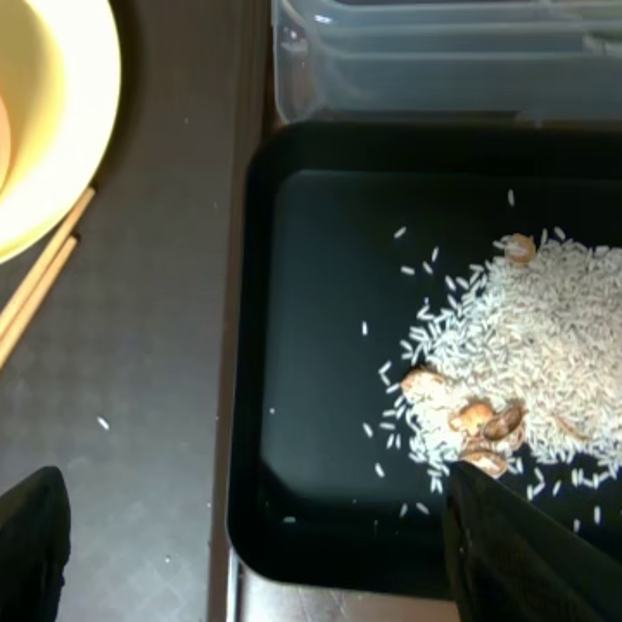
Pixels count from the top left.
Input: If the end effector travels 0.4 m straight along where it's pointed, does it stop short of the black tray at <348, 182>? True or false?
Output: false
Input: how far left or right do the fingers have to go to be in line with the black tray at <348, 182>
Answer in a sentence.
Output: The side-to-side move that centers the gripper on the black tray at <348, 182> is 1.8 in to the right.
